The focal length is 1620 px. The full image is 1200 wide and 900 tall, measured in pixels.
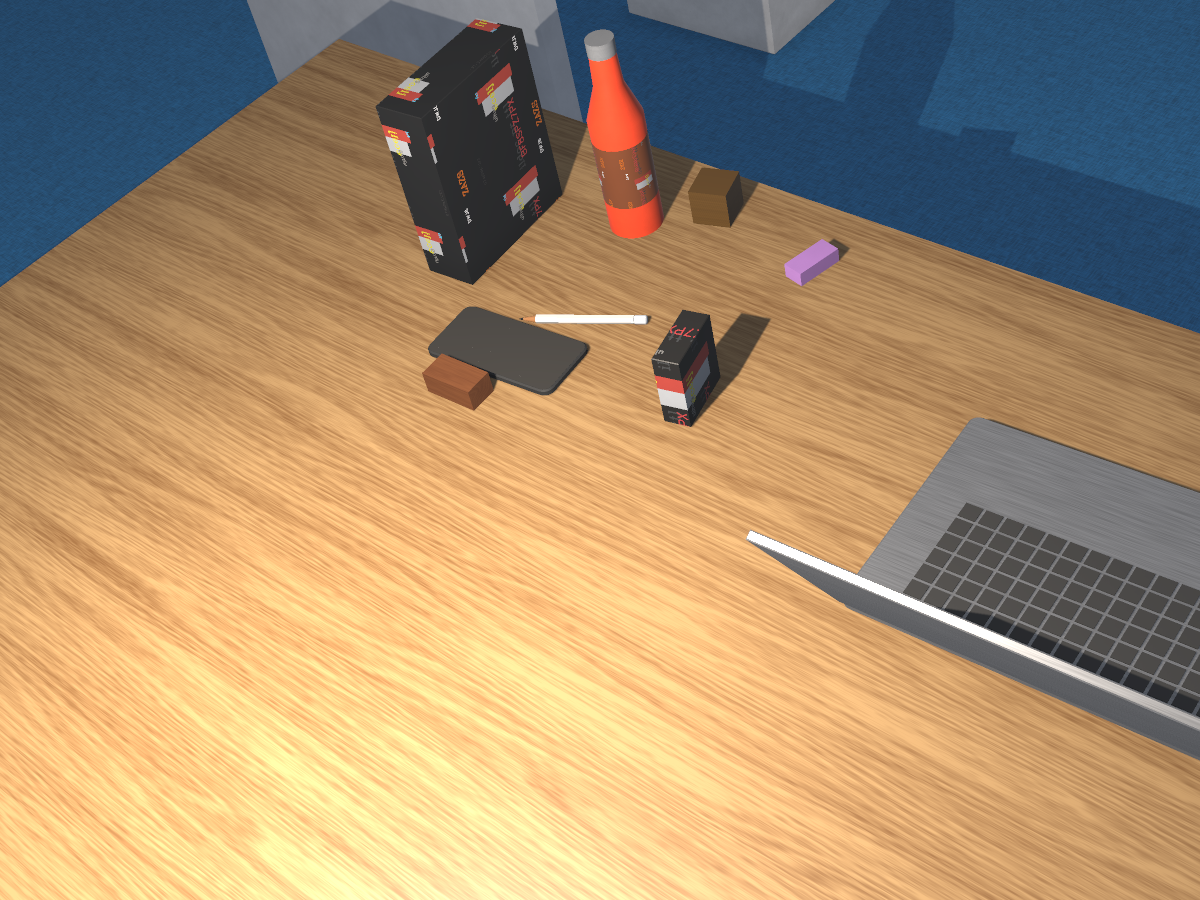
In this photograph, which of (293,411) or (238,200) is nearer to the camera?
(293,411)

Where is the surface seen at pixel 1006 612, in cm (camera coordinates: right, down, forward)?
(32.8, 13.1, 130.6)

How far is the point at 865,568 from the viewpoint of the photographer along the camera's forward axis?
1.364 meters

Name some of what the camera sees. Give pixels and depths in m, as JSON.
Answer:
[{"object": "laptop", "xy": [1044, 577], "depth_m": 1.324}, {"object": "block", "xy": [811, 262], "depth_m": 1.641}]

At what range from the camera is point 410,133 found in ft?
5.295

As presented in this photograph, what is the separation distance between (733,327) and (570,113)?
1.207 m

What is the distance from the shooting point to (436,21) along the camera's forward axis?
276.7 cm

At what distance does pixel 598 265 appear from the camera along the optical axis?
1.725m

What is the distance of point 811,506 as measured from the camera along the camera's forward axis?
143.8cm

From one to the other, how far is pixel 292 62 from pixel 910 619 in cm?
233.9

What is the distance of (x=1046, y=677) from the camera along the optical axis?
3.708 feet

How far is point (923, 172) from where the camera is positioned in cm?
271.0

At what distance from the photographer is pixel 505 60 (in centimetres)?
166.4

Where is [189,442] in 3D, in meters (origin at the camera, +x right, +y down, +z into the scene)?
(-0.418, -0.008, 1.647)

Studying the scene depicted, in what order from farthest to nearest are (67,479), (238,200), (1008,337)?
(238,200)
(67,479)
(1008,337)

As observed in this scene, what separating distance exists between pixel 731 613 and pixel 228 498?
526 millimetres

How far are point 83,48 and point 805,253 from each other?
2.401 metres
